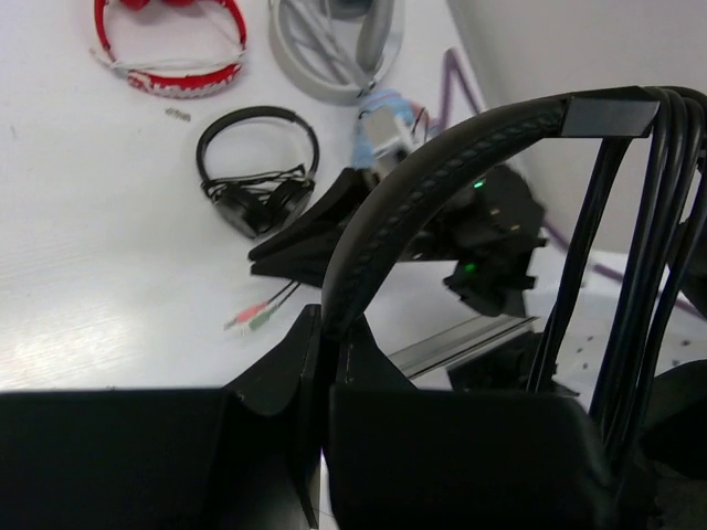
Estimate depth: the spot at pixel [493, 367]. 66.5 centimetres
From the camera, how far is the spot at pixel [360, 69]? 62.9 centimetres
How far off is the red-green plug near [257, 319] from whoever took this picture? 53.9 centimetres
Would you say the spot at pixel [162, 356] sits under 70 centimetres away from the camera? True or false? true
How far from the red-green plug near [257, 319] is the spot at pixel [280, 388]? 47.2 centimetres
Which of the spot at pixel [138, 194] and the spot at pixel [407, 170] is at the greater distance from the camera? the spot at pixel [138, 194]
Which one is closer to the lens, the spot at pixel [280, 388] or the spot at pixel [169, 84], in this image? the spot at pixel [280, 388]
